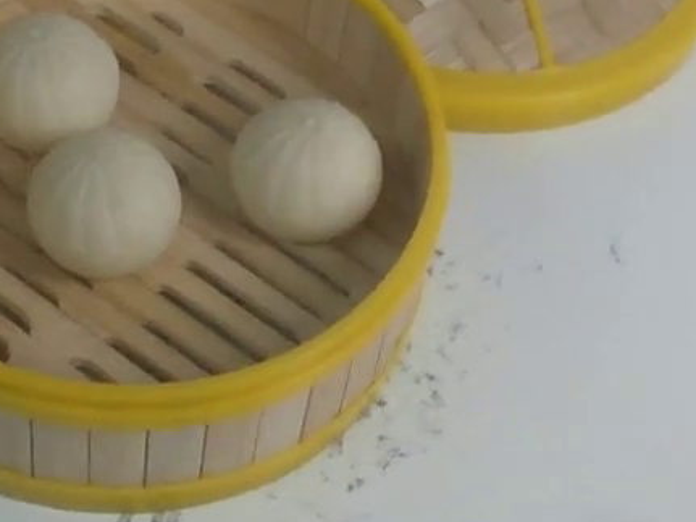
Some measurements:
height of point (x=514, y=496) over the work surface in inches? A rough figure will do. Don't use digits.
Zero inches
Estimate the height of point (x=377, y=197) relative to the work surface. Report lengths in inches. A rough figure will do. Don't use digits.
Two inches
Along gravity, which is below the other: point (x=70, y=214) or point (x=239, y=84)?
Point (x=239, y=84)
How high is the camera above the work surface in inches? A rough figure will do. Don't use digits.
Seventeen inches
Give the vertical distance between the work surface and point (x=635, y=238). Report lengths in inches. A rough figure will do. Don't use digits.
Zero inches
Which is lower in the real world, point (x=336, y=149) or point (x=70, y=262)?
Point (x=70, y=262)
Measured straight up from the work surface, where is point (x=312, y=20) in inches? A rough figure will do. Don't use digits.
Two inches
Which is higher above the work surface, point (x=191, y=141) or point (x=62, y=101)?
Point (x=62, y=101)
